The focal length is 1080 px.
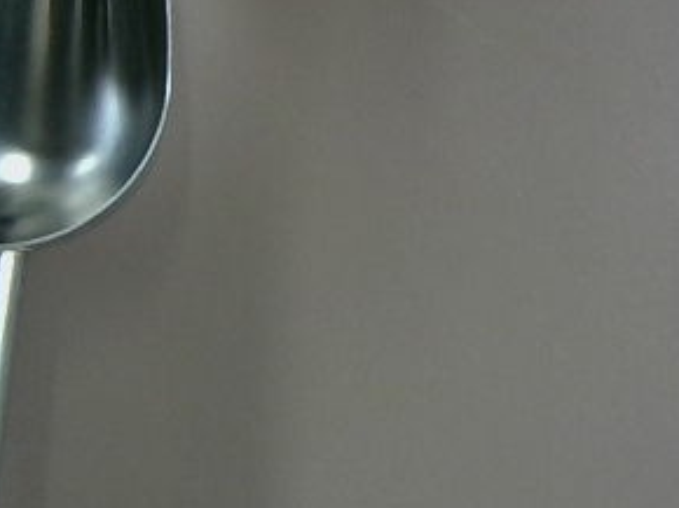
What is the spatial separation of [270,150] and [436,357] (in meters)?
0.088

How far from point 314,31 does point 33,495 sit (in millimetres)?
180

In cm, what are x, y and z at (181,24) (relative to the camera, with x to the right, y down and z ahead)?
(-5.2, -7.6, 35.8)

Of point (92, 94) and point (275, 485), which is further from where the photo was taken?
point (275, 485)

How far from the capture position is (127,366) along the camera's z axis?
1.225ft

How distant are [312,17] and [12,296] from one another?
5.18 inches

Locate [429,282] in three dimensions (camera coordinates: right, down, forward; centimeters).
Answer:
(3.0, 0.9, 36.1)

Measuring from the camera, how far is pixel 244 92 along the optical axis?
1.178ft

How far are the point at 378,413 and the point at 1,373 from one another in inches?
4.76

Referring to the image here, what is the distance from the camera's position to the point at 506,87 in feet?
1.151

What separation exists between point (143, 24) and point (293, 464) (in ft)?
0.499

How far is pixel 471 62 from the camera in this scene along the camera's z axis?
1.151ft

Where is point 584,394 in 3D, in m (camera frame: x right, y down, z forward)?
(0.081, 0.047, 0.360)

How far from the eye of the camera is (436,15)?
1.148 feet

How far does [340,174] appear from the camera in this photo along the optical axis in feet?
1.179

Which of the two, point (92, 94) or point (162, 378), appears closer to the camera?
point (92, 94)

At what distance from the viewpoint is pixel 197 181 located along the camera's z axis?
364 millimetres

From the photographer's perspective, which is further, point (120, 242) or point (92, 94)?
point (120, 242)

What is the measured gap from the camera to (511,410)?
36.3 cm

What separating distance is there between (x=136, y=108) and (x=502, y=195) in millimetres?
120

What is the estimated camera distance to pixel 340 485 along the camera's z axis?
1.219 ft
